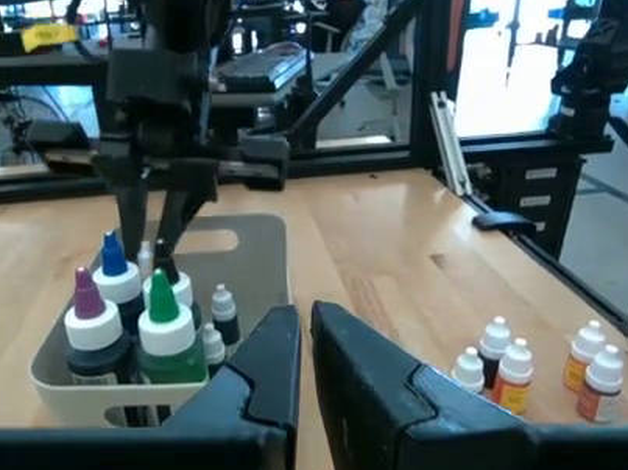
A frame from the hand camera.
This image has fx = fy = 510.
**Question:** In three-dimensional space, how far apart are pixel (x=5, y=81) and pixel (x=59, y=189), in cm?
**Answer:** Somewhere around 67.9 cm.

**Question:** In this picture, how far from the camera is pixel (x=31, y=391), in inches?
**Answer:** I'd estimate 13.4 in.

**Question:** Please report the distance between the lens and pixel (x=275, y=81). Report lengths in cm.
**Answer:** Estimated at 97.4 cm.

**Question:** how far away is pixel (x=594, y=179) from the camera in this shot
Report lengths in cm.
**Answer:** It's roughly 301.8 cm from the lens.

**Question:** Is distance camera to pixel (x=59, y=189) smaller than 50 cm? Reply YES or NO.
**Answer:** NO.

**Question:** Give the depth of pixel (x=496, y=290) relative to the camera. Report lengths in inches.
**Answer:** It's about 18.2 in away.

